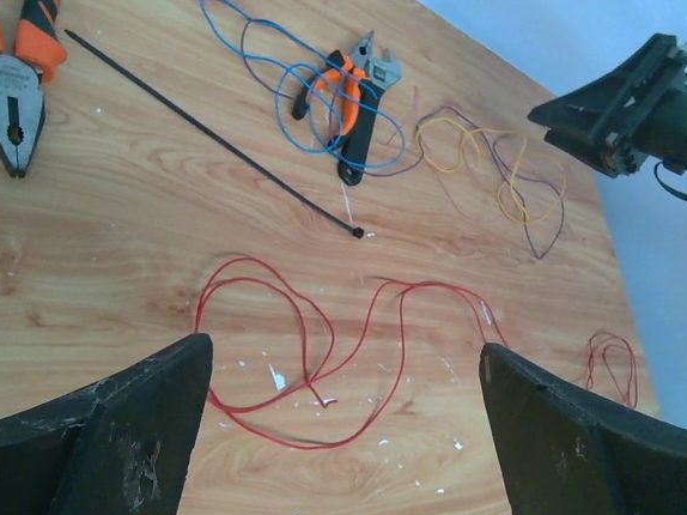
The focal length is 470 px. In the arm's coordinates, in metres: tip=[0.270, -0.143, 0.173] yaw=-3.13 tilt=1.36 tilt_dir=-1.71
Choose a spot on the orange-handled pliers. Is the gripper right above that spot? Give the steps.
Orange-handled pliers: at (12, 113)
Going straight down, the gripper lands at: (184, 418)
Error right in the image ≈ -0.126 m
Error up in the image ≈ 0.141 m
Image right, in the arm's axes = (cos(yaw), sin(yaw)) = (cos(-3.13), sin(-3.13)) = (-1.000, -0.012)
Image up, in the arm's axes = (-sin(yaw), cos(yaw)) = (0.012, -1.000)
Move = error right × image right + error up × image up = -0.126 × (-1.000, -0.012) + 0.141 × (0.012, -1.000) = (0.128, -0.139) m
Target = tip + move = (0.270, -0.143) + (0.128, -0.139) = (0.398, -0.282) m
Distance to move = √(0.128² + (-0.139)²) = 0.189 m
Lined up (within 0.02 m)? 0.189 ≥ 0.02, so no
